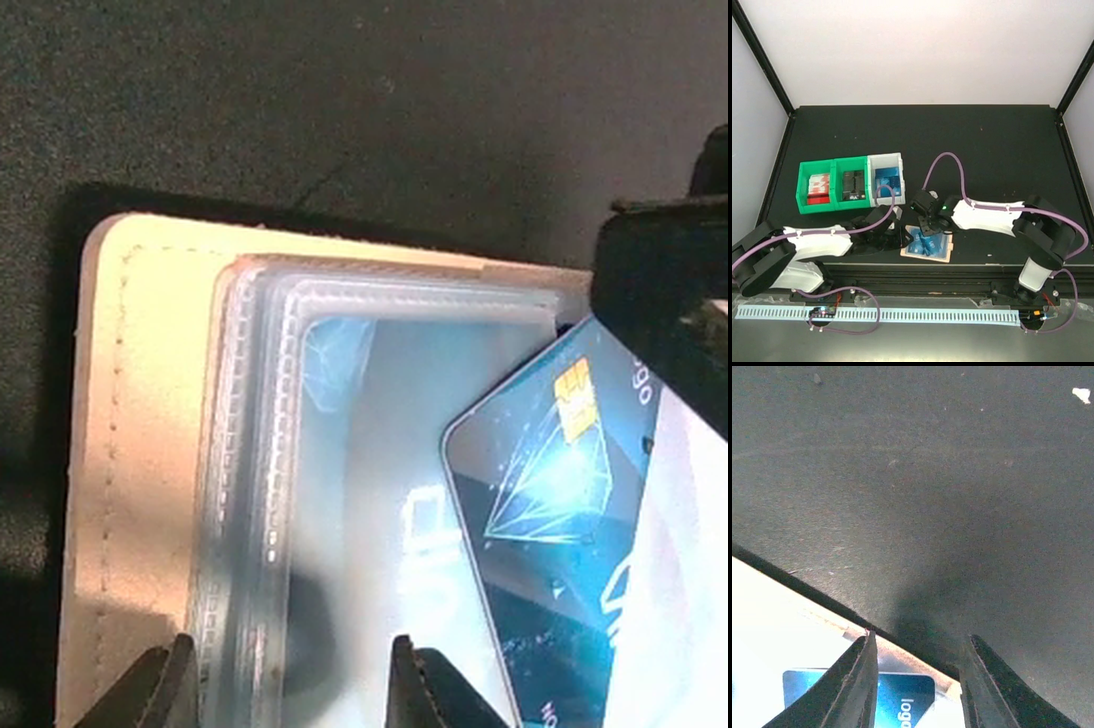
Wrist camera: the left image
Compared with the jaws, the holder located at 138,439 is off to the left.
